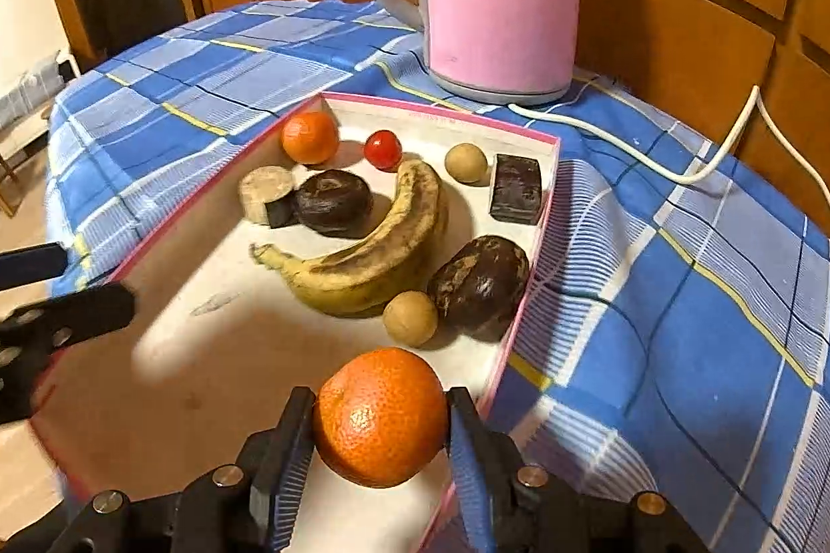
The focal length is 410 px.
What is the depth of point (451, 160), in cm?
24.8
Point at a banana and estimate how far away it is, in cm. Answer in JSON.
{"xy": [359, 278], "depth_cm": 18.0}
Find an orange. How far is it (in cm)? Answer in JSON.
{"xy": [381, 411], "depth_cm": 9.9}
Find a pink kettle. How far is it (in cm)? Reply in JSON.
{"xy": [493, 4], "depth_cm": 25.9}
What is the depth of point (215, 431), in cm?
16.2
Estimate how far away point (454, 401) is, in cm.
10.8
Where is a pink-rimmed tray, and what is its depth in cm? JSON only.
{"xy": [144, 407], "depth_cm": 16.9}
